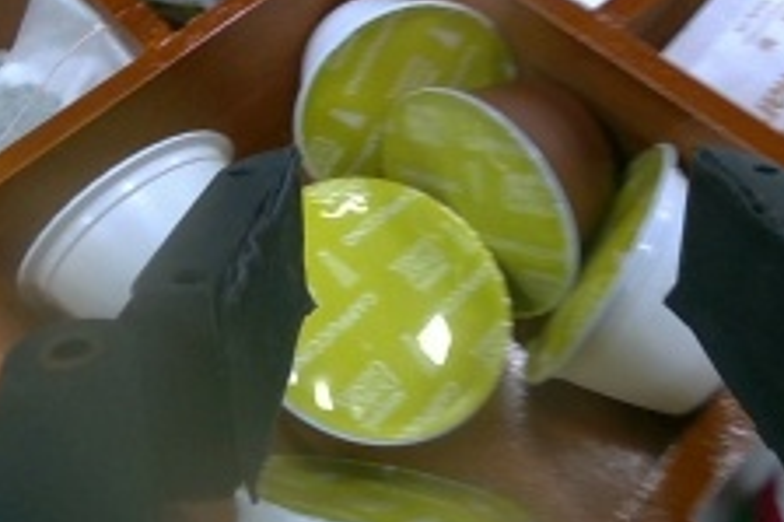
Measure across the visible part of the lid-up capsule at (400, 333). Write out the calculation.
Real size ≈ 5.0 cm
Endpoints: (391, 442), (413, 191)
Apparent size = √((413 - 391)² + (442 - 191)²) = 252 px
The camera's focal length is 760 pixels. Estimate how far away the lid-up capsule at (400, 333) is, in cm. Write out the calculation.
Distance = focal length · real size / apparent size = 760 · 5.0 / 252 = 15.1 cm
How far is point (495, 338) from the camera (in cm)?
14.6
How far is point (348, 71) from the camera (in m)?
0.16
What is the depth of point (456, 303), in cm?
14.6
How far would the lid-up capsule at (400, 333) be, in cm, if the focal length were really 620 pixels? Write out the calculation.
Distance = focal length · real size / apparent size = 620 · 5.0 / 252 = 12.3 cm
